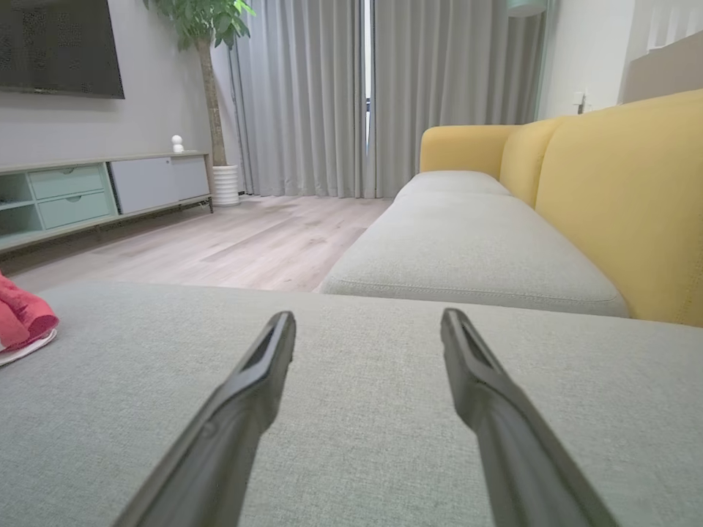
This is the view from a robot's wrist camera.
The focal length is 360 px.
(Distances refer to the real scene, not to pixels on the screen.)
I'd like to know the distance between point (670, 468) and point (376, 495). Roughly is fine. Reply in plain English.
A string stretched from point (670, 468) to point (376, 495) would measure 19 centimeters.
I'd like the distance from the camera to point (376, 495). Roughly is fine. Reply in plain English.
From the viewpoint of this photo, point (376, 495) is 20 centimeters away.
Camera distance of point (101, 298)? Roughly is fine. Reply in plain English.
The estimated depth of point (101, 298) from the camera is 51 centimeters.
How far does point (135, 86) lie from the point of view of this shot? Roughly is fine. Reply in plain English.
In this image, the depth of point (135, 86) is roughly 273 centimeters.
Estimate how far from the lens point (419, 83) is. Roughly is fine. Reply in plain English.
Point (419, 83) is at a depth of 340 centimeters.
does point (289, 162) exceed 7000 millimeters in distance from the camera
no
